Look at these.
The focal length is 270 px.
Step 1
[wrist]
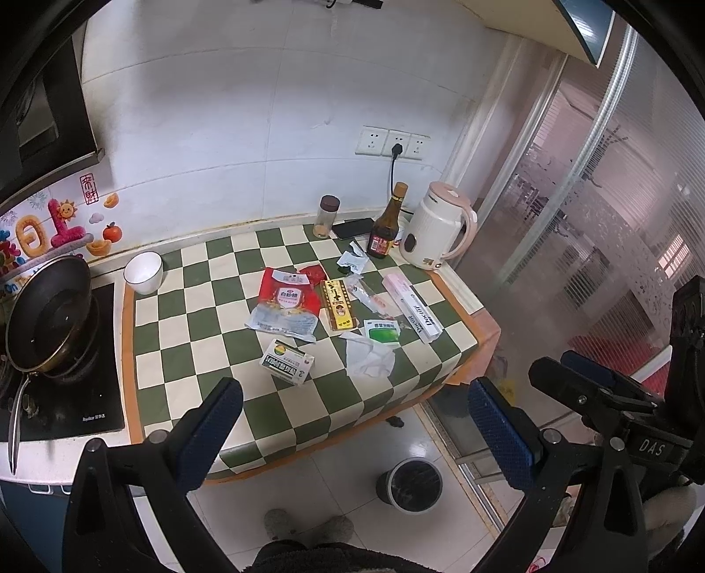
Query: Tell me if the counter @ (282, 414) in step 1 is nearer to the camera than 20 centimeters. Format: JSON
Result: {"estimate": false}
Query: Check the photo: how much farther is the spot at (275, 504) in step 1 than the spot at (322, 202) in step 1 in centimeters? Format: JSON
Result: {"estimate_cm": 13.5}
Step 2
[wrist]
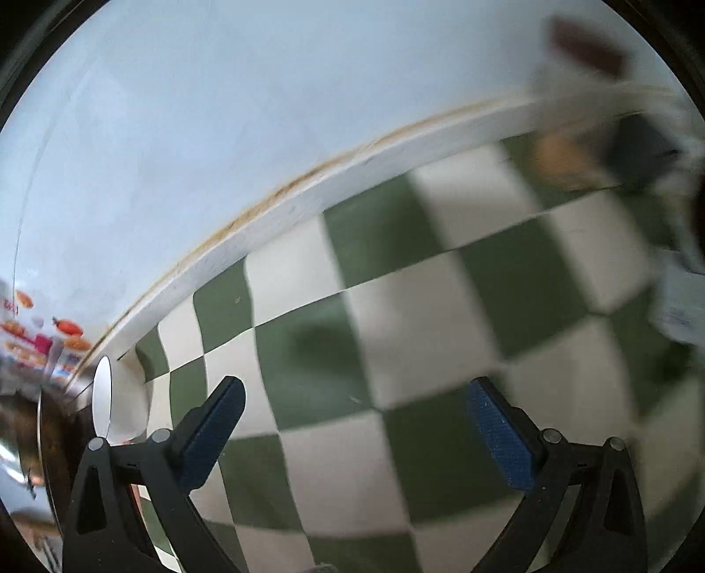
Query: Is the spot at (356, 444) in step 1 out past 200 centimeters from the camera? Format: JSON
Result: {"estimate": false}
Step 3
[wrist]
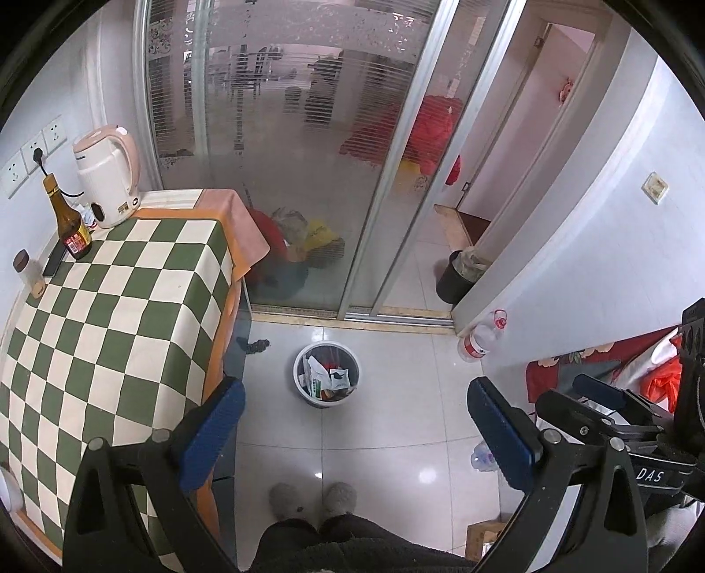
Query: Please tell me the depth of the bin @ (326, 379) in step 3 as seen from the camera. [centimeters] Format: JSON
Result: {"estimate_cm": 100.8}
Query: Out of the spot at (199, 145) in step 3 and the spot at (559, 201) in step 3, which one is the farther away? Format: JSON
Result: {"estimate": "spot at (559, 201) in step 3"}
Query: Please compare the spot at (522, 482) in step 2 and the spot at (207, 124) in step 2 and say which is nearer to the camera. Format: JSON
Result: {"estimate": "spot at (522, 482) in step 2"}
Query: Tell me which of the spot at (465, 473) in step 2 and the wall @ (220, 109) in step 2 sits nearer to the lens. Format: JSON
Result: {"estimate": "spot at (465, 473) in step 2"}
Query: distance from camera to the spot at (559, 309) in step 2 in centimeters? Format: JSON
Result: {"estimate_cm": 14.6}
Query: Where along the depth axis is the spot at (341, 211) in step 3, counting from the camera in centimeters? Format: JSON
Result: {"estimate_cm": 85.4}
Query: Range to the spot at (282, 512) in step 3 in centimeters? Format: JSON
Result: {"estimate_cm": 77.4}
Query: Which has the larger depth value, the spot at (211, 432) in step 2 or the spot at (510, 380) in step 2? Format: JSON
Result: {"estimate": "spot at (510, 380) in step 2"}
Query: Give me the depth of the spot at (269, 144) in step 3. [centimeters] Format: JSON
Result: {"estimate_cm": 63.6}
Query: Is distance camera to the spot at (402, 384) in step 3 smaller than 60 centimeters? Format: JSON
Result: {"estimate": false}
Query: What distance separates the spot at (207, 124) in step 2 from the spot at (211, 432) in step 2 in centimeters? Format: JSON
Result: {"estimate_cm": 23.0}
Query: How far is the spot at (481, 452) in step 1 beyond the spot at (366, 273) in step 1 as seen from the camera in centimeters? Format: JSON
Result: {"estimate_cm": 28.0}
